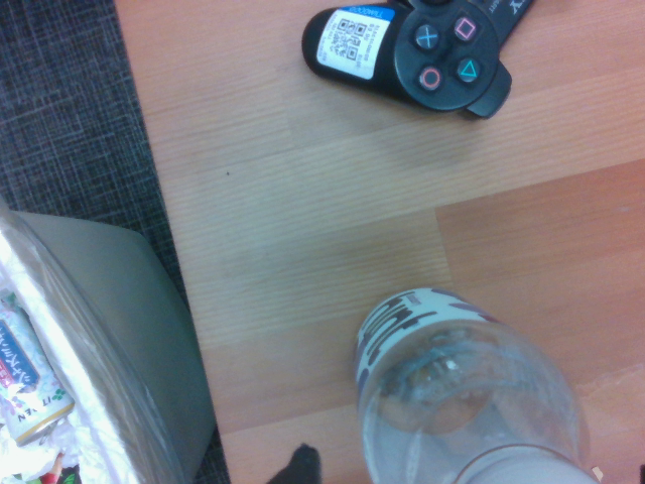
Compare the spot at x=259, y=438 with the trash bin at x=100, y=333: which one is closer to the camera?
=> spot at x=259, y=438
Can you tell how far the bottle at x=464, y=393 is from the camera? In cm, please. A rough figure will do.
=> 15
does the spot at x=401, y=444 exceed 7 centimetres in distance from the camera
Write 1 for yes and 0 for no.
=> 1
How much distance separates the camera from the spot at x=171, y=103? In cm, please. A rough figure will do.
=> 30
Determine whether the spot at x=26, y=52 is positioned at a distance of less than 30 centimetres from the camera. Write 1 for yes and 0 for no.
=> 0
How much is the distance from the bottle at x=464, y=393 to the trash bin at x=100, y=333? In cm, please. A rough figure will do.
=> 35
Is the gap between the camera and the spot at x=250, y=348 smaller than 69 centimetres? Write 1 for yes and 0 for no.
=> 1
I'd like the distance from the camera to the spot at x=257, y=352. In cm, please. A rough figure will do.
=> 31
